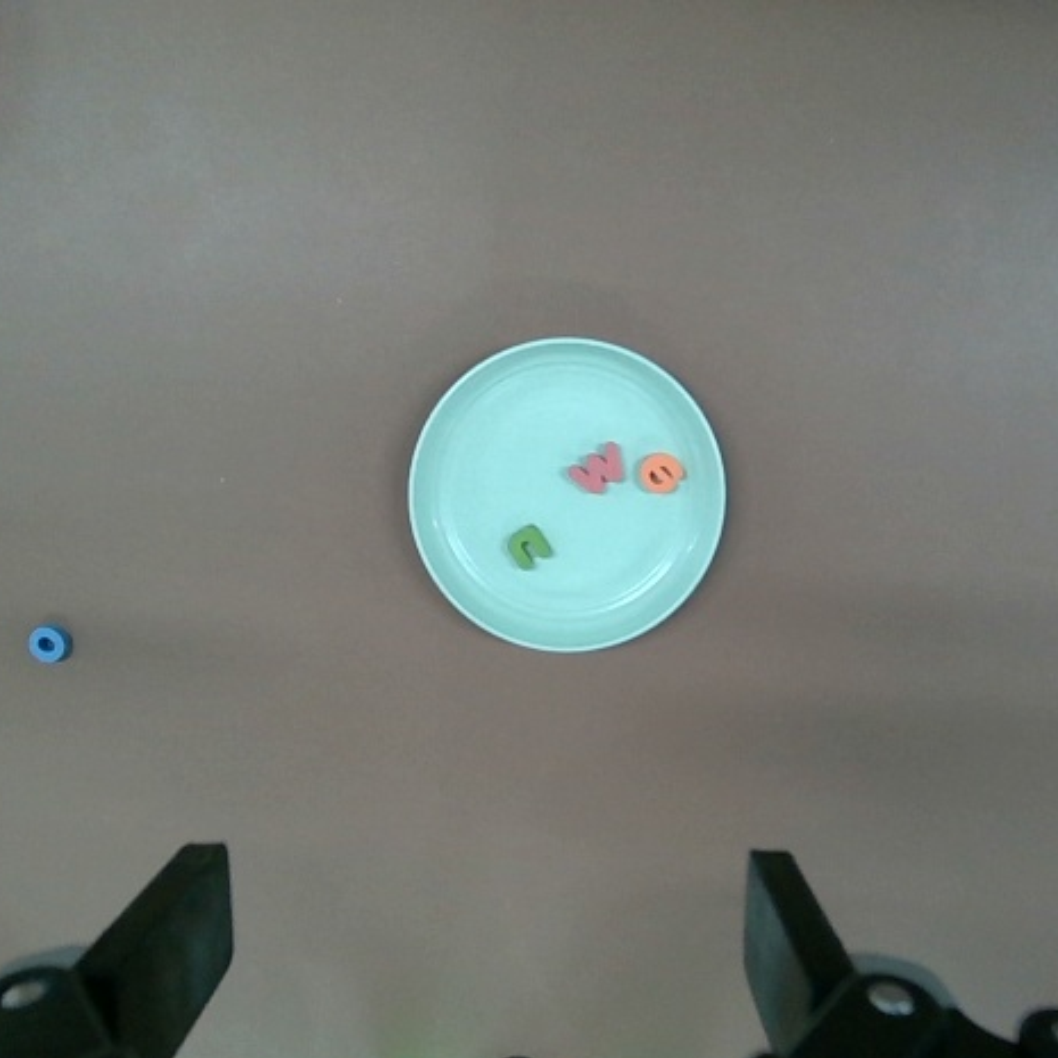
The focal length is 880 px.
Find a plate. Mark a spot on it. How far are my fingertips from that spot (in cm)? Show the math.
Where the fingertips would meet: pixel (496, 870), depth ≈ 16.4 cm
Plate: pixel (622, 551), depth ≈ 57.6 cm
Forward = object depth - fingertip depth = 57.6 - 16.4 = 41.2 cm
Right of the fingertips ≈ 5.5 cm
Down from the fingertips ≈ -5.8 cm
Total distance = √(forward² + right² + down²) = √(41.2² + 5.5² + (-5.8)²) = 42.0 cm
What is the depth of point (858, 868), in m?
0.626
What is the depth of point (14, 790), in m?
0.634
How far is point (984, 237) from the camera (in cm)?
53.6
